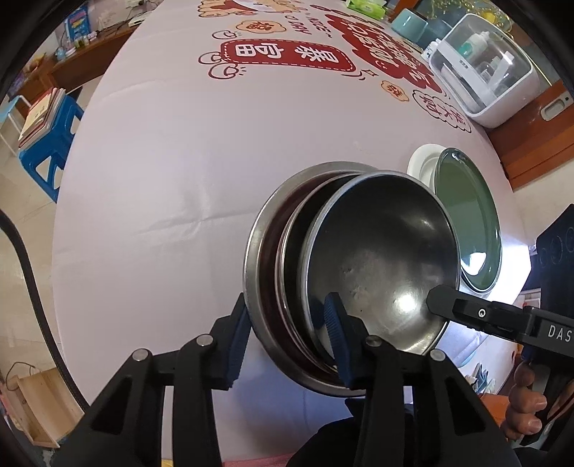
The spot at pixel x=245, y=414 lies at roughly 13cm from the camera.
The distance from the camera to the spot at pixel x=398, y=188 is 11cm.
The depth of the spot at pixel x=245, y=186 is 18cm.
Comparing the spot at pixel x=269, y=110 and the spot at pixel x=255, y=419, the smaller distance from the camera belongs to the spot at pixel x=255, y=419.
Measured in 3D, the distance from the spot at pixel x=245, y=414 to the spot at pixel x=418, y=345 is 14cm.
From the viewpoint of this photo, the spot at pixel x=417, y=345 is 12cm away.
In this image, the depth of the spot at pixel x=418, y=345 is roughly 12cm.
